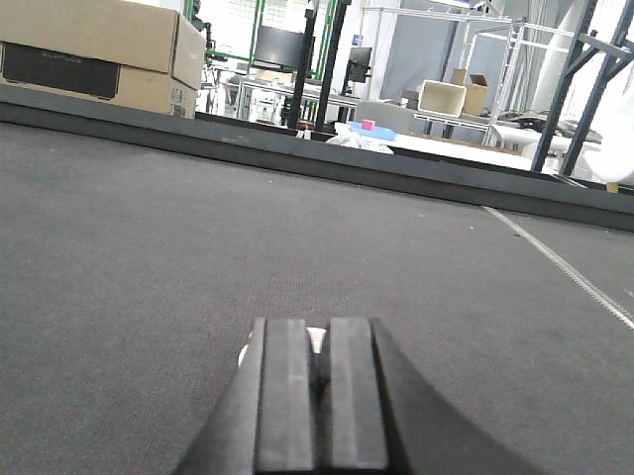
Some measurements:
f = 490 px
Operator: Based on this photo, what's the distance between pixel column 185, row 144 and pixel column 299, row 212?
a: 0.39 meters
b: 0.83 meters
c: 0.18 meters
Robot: a
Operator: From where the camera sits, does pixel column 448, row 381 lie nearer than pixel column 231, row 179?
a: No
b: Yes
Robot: b
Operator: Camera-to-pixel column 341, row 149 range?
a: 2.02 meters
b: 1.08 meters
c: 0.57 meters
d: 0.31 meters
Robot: b
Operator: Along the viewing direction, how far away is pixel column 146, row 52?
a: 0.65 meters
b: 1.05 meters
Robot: b
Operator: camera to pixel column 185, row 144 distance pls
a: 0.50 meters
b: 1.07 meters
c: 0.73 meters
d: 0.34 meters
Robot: b
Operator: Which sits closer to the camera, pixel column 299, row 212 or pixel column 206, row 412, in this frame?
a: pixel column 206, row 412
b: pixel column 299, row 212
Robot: a
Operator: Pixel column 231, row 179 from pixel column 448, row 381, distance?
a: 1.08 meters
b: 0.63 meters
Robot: b
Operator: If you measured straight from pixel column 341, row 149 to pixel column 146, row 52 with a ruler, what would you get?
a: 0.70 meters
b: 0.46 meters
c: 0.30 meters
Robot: b
